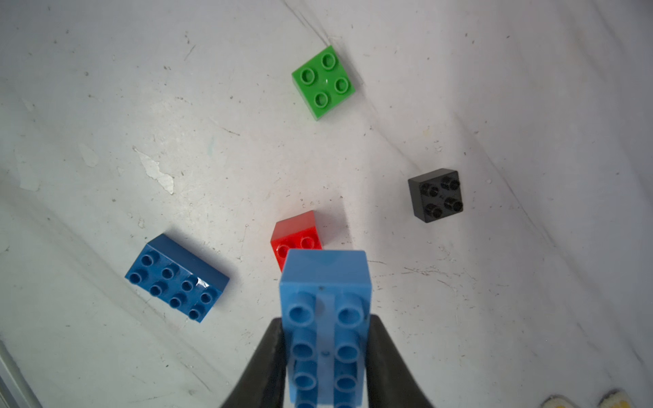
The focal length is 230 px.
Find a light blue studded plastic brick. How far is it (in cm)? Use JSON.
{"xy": [325, 285], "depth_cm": 7.3}
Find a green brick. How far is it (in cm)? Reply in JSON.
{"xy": [320, 78], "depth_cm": 15.3}
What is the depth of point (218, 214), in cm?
18.4
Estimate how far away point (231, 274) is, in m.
0.20
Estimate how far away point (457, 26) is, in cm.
17.0
